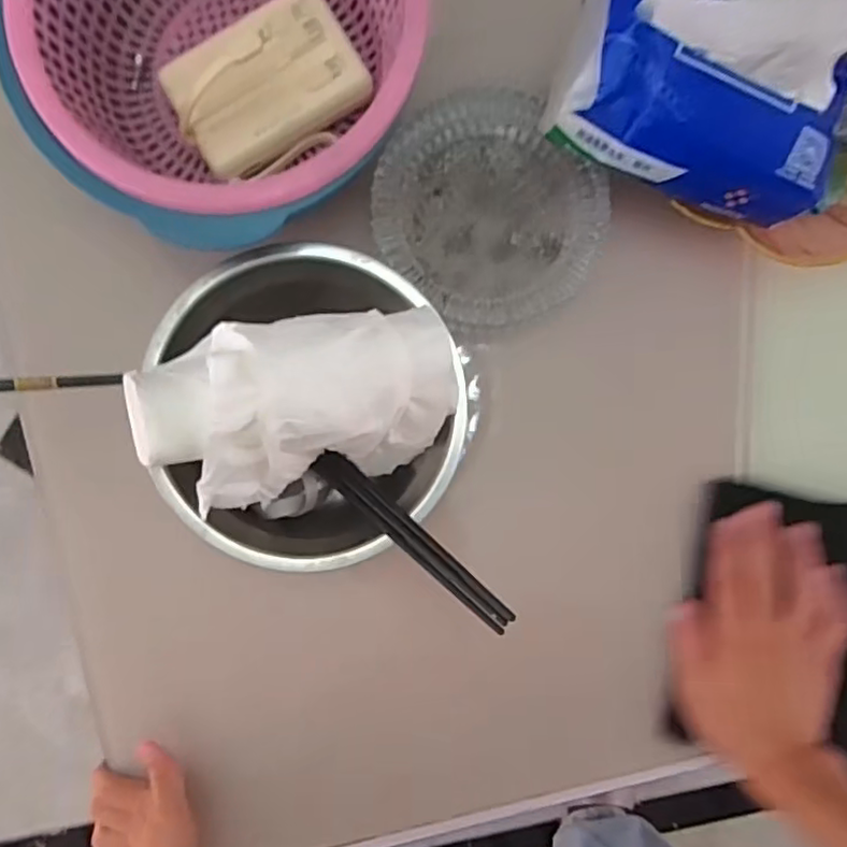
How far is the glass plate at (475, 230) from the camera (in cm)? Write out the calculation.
Endpoints: (402, 122), (570, 298)
Actual size ≈ 15.6 cm
Apparent size = √((570 - 402)² + (298 - 122)²) = 243 px
Focal length ≈ 680 px
Distance from the camera = focal length · actual size / apparent size = 680 · 15.6 / 243 = 43.7 cm
